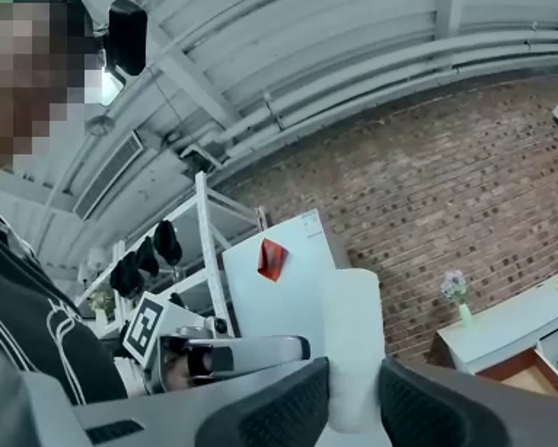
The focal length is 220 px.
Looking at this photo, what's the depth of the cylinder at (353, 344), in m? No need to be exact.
0.10 m.
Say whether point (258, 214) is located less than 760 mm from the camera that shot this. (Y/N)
N.
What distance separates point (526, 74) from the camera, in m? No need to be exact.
1.09 m.
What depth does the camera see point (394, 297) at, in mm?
1255 mm.
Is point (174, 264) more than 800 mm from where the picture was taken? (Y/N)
Y.
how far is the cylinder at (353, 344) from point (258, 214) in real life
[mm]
1778 mm.
